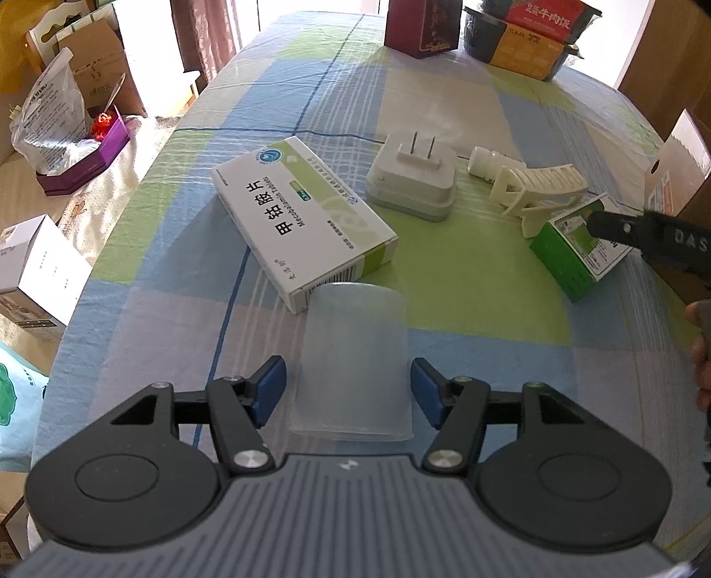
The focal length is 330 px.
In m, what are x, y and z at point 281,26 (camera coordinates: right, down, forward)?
(-0.114, -0.437, 0.427)

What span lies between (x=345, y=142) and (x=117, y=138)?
0.755 meters

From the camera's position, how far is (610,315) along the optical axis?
0.634 feet

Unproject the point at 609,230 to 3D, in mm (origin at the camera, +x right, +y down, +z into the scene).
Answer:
(168, -35, 164)

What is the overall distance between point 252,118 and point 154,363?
23.7 centimetres

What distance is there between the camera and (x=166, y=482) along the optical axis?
4.8 centimetres

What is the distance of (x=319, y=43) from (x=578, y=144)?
0.378 metres

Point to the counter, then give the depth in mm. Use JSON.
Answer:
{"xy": [467, 320], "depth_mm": 188}

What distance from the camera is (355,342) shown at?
0.139 meters

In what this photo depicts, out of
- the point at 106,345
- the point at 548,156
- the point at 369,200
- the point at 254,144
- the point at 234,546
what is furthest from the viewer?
the point at 548,156

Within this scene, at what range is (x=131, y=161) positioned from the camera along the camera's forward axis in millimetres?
638

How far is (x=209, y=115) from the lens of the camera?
28.3 centimetres

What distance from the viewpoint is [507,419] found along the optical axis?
0.301 ft

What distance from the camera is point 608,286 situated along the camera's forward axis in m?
0.207

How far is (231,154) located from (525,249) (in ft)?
0.806

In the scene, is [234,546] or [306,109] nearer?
[234,546]

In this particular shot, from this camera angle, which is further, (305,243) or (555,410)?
(305,243)

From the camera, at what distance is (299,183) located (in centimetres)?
20.2
